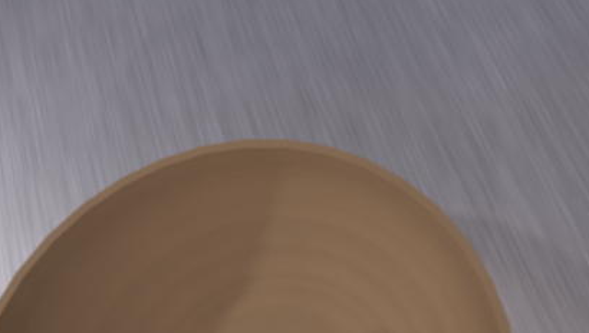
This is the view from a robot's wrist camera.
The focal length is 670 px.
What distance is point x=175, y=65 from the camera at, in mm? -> 294
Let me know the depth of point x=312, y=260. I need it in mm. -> 233
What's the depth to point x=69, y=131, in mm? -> 290
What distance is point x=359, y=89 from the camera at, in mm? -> 269
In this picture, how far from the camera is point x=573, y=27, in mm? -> 259
